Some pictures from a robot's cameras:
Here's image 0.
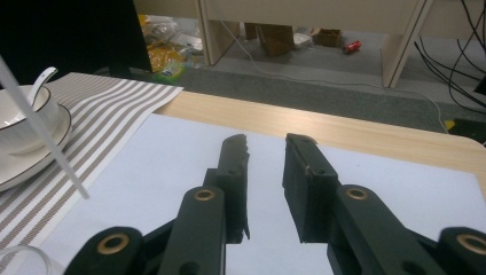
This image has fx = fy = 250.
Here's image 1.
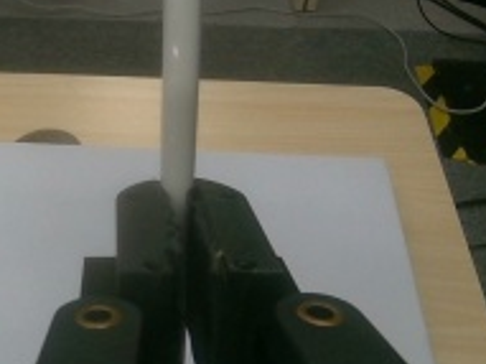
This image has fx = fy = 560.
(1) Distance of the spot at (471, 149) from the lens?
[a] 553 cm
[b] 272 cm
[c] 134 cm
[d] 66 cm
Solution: c
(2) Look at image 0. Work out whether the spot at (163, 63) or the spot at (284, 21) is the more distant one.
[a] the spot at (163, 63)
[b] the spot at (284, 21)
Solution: a
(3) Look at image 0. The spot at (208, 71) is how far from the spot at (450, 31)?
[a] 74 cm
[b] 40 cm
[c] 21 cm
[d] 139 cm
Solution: d
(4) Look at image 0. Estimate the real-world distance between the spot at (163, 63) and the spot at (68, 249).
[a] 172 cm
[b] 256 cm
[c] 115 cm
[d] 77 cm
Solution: a
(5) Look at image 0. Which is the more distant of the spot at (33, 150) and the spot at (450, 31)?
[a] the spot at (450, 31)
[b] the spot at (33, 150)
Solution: a
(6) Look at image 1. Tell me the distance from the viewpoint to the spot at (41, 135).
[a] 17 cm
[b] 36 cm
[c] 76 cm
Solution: b
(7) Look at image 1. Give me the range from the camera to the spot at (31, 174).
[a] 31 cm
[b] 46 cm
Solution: a
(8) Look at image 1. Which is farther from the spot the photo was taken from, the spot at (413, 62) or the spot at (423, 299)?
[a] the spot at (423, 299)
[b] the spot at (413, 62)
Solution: b
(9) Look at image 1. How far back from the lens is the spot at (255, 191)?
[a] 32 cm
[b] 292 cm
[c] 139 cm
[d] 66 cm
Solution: a
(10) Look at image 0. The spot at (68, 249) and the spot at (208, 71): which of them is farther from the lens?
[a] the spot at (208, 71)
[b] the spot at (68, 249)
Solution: a
